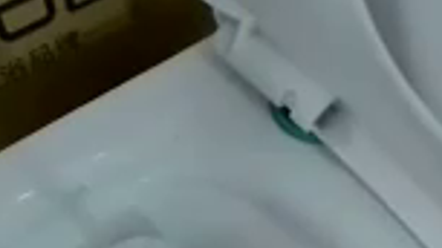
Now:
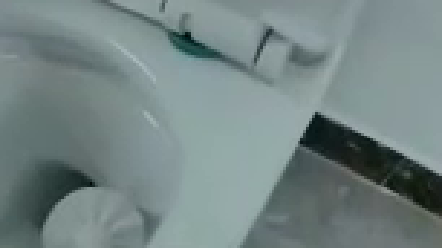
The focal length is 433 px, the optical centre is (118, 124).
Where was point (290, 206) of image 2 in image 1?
out of view
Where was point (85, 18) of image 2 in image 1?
[359, 221]
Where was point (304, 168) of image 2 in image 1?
out of view
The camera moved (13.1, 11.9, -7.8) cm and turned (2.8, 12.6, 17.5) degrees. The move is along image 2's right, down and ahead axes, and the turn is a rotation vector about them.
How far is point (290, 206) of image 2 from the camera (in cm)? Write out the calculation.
Same point in image 1: out of view, so can't triangulate
Depth: about 65.4 cm
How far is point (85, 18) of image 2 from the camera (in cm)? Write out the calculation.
Same point in image 1: (359, 221)
Lens distortion: too large to triangulate
Depth: about 34.6 cm
